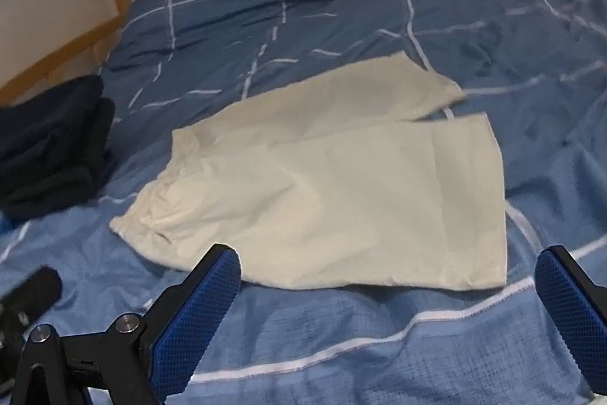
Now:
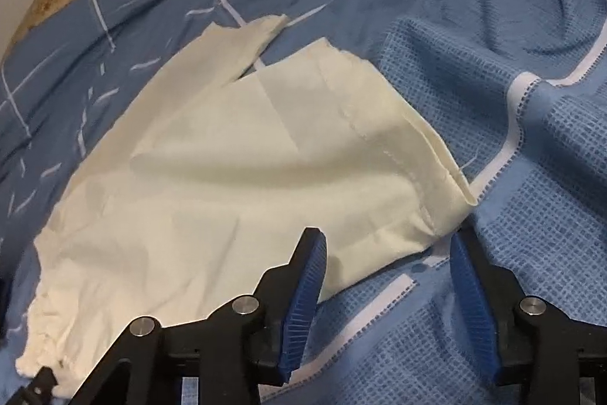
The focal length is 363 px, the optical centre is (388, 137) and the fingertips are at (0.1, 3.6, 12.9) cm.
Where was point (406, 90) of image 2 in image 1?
[564, 188]
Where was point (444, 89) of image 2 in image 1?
[584, 195]
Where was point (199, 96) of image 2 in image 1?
[376, 119]
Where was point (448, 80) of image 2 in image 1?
[588, 191]
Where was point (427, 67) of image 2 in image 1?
[580, 181]
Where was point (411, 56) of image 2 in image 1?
[574, 171]
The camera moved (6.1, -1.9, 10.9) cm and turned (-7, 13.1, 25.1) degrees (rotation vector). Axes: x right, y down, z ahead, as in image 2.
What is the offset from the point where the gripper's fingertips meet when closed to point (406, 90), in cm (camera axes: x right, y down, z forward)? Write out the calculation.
Match in image 1: (564, 188)
Lens distortion: too large to triangulate
Depth by eye ~ 15.3 cm
Right of the camera = (x - centre x) * depth / focal length = (406 - 388) * 15.3 / 363 = 0.8 cm
Down from the camera = (y - centre y) * depth / focal length = (90 - 137) * 15.3 / 363 = -2.0 cm
Offset = (right, down, depth) - fingertips = (0.8, -2.0, 15.3) - (0.1, 3.6, 12.9) = (0.7, -5.6, 2.4) cm
Between the fingers? no
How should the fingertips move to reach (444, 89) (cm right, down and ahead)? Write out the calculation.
Match in image 1: (584, 195)
Lens distortion: too large to triangulate
Depth by eye ~ 14.6 cm
Right of the camera = (x - centre x) * depth / focal length = (444 - 388) * 14.6 / 363 = 2.3 cm
Down from the camera = (y - centre y) * depth / focal length = (89 - 137) * 14.6 / 363 = -1.9 cm
Offset = (right, down, depth) - fingertips = (2.3, -1.9, 14.6) - (0.1, 3.6, 12.9) = (2.2, -5.5, 1.7) cm
Between the fingers? no
